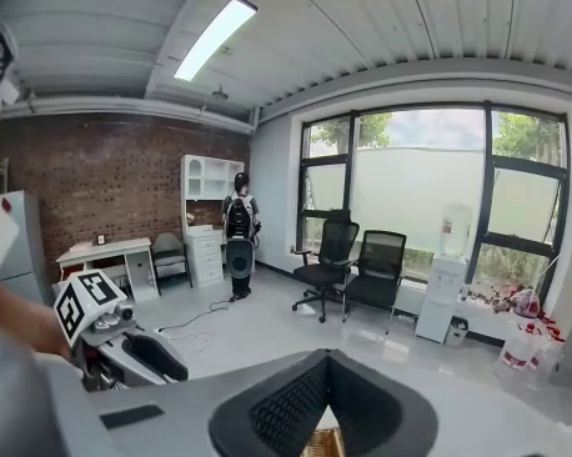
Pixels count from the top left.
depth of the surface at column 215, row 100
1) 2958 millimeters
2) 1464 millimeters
1) 2958 millimeters
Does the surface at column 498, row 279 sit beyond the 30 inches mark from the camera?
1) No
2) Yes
2) Yes
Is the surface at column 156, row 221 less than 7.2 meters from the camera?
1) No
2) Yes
2) Yes
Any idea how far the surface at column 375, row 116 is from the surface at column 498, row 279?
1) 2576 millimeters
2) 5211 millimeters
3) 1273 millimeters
1) 2576 millimeters
